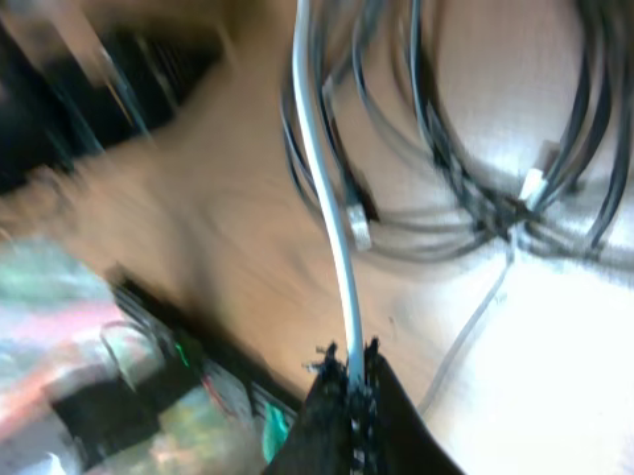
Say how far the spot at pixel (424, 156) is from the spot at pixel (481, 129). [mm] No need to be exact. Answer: 34 mm or so.
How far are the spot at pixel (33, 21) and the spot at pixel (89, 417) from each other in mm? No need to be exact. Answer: About 342 mm.
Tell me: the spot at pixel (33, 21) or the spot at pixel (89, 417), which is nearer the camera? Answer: I'd say the spot at pixel (33, 21).
